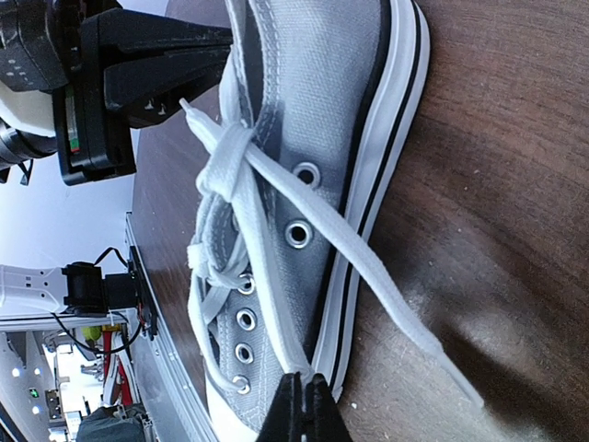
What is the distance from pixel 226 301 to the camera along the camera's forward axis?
119 millimetres

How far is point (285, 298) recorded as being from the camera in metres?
0.094

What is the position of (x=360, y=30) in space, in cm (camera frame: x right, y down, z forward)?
(1.8, -5.4, 7.8)

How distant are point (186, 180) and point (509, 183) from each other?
278mm

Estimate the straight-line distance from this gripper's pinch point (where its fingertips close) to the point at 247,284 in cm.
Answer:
4.2

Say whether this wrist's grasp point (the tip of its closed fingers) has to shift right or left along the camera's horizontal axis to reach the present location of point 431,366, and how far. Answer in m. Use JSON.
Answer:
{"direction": "right", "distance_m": 0.047}

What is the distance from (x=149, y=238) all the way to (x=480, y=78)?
45.9 cm

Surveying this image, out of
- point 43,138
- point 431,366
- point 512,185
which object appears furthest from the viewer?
point 43,138

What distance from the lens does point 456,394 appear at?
0.089m

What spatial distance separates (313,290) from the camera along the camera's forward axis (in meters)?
0.102

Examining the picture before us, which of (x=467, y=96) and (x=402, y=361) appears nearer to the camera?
(x=467, y=96)

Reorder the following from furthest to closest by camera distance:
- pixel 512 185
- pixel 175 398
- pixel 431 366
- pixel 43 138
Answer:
1. pixel 175 398
2. pixel 43 138
3. pixel 431 366
4. pixel 512 185

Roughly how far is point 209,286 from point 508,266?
10.7 cm

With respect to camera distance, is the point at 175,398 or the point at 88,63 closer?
the point at 88,63

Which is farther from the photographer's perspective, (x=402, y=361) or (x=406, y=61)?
(x=402, y=361)

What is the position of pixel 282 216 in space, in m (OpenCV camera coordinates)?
(-0.005, -0.001, 0.095)

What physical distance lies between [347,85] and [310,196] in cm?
3.3

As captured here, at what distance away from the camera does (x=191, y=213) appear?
0.279 metres

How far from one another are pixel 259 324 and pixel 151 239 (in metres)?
0.376

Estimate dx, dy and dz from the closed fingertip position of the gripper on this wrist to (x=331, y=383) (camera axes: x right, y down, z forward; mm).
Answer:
(12, 16, 29)

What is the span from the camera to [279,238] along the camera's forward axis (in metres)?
0.097

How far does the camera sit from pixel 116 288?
452 millimetres

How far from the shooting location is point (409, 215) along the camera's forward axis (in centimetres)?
10.8

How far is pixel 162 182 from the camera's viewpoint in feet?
1.212

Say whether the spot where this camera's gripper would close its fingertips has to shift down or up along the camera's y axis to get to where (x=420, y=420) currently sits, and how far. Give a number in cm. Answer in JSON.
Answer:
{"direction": "down", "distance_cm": 2.5}

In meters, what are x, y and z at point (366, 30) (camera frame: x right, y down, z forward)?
(0.020, -0.055, 0.079)
